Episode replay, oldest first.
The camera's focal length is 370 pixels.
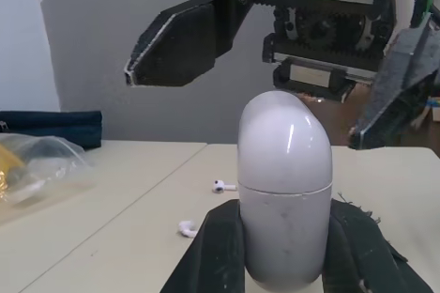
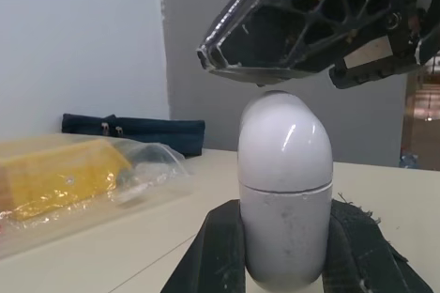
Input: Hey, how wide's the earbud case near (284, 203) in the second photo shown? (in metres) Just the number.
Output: 0.020
